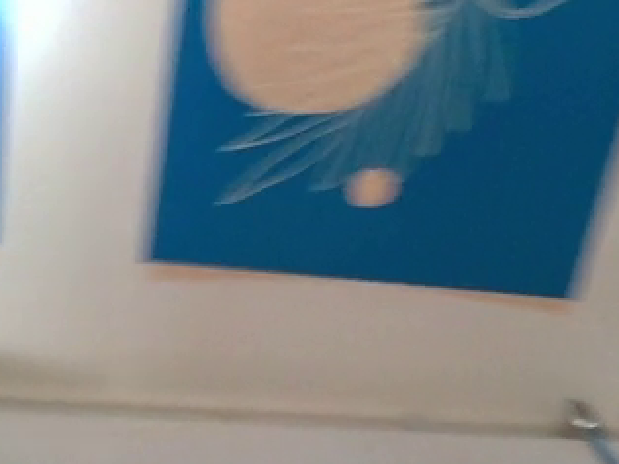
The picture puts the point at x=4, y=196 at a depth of 23.9 inches.
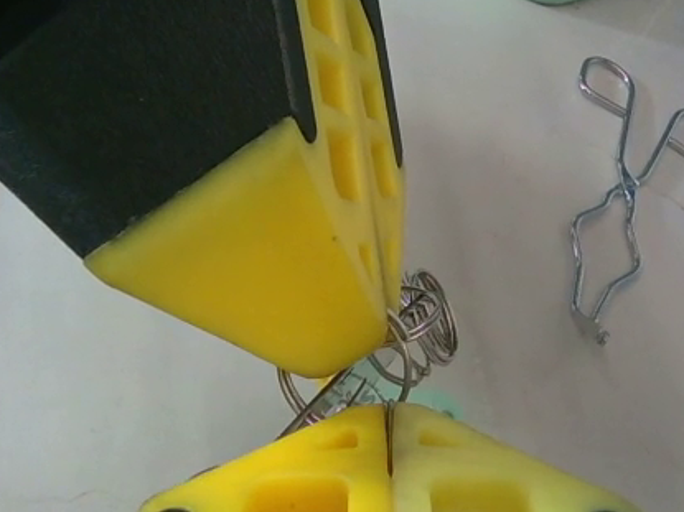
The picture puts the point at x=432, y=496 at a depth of 2.8 inches.
